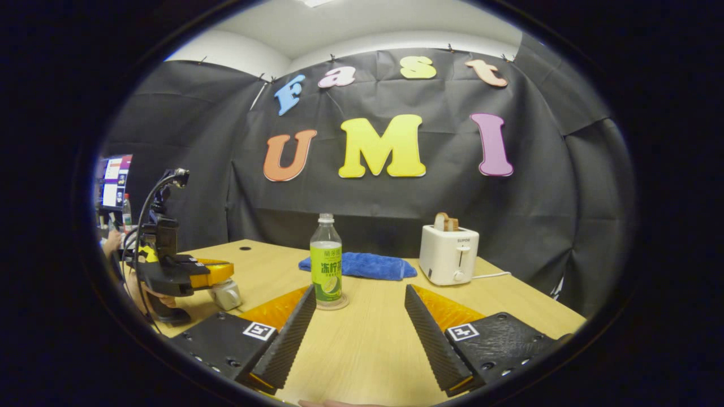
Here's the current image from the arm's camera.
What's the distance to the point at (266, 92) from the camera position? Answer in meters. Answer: 1.057 meters
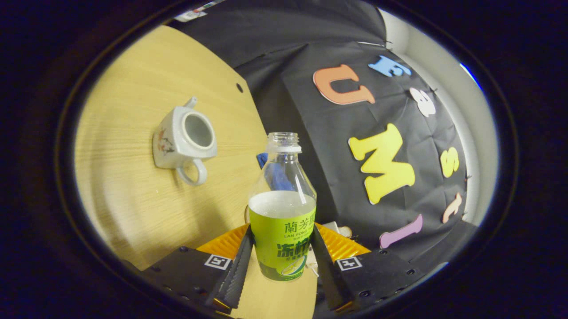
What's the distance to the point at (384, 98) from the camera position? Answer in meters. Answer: 0.601 meters
